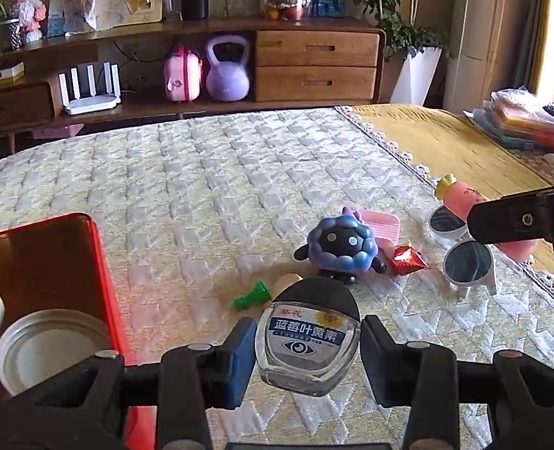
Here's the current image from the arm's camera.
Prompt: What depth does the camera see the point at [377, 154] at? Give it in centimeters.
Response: 50.1

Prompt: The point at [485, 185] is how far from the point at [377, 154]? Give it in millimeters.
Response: 136

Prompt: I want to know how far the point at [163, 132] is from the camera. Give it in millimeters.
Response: 546

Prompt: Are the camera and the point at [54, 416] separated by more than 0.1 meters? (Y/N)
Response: N

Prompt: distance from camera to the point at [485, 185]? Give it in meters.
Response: 0.445

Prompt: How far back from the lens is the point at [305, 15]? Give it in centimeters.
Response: 160.0

